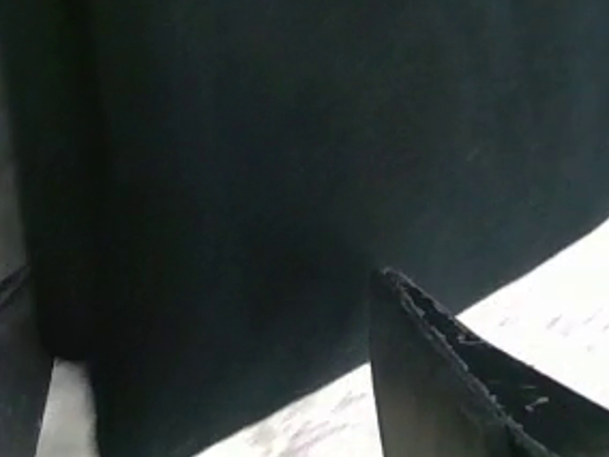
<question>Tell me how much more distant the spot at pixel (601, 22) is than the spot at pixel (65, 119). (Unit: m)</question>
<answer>~0.090 meters</answer>
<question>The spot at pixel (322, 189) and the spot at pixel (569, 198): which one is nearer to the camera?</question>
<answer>The spot at pixel (322, 189)</answer>
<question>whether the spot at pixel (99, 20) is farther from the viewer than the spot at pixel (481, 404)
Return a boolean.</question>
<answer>True</answer>
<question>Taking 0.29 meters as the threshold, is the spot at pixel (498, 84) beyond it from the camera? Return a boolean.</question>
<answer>False</answer>
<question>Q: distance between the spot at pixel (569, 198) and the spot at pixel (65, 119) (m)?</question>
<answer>~0.162 meters</answer>
